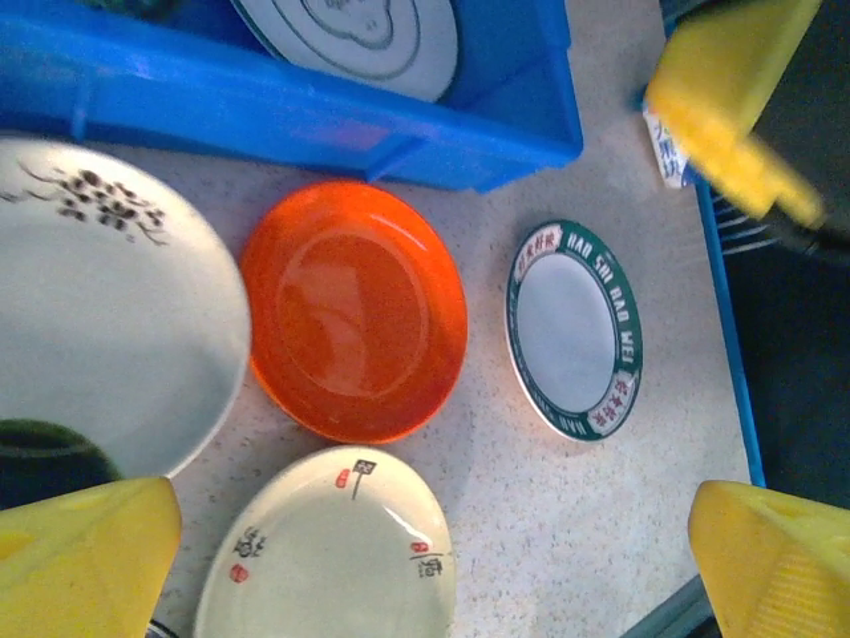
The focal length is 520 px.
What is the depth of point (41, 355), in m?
0.21
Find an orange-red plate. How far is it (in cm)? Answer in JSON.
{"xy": [353, 313], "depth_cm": 30.6}
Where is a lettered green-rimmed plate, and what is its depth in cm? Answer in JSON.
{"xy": [574, 330], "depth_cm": 43.6}
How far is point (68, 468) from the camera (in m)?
0.21
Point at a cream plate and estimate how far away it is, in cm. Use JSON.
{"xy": [332, 560], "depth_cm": 27.5}
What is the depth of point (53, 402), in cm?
21.1
